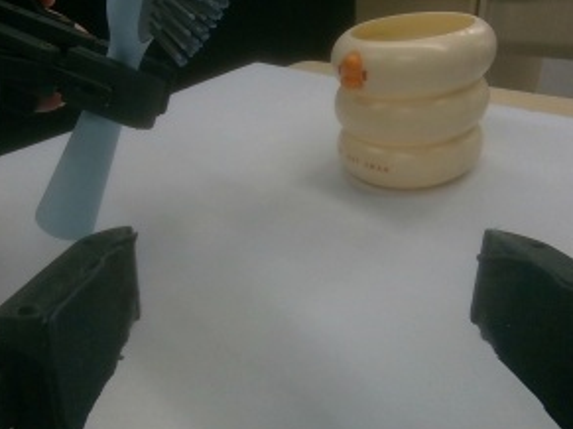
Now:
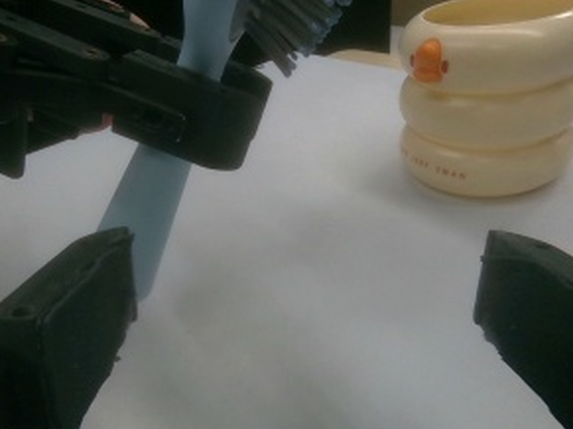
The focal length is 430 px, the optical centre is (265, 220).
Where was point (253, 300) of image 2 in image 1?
[201, 279]
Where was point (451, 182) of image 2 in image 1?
[378, 175]
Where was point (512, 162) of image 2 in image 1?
[428, 157]
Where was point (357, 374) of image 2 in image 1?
[286, 335]
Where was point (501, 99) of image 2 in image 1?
[413, 103]
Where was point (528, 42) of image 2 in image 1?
[430, 54]
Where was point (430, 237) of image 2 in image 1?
[358, 223]
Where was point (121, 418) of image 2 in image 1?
hidden
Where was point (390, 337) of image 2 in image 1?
[317, 305]
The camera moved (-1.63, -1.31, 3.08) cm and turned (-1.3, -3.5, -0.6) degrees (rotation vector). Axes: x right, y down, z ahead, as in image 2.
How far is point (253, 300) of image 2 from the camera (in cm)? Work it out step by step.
In image 1: (201, 279)
Lens distortion: small
Without the rotation = (201, 279) rotated by (1.3, 3.5, 0.6) degrees = (227, 268)
Shift in y = 268 − 300 = -32 px
Pixels from centre = 268 − 220 = 48 px
Depth = (focal length × move down − pixels from centre × move ahead) / shift = (430 × (-1.31) − 48 × 3.08) / (-32) = (-563.3 − 147.84) / (-32) = -711.14 / (-32) = 22.2 cm
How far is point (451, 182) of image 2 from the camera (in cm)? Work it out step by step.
In image 1: (378, 175)
Lens distortion: small
Without the rotation = (378, 175) rotated by (1.3, 3.5, 0.6) degrees = (407, 166)
Shift in x = 407 − 451 = -44 px
Pixels from centre = 407 − 265 = 142 px
Depth = (focal length × move right − pixels from centre × move ahead) / shift = (430 × (-1.63) − 142 × 3.08) / (-44) = (-700.9 − 437.36) / (-44) = -1138.26 / (-44) = 25.9 cm
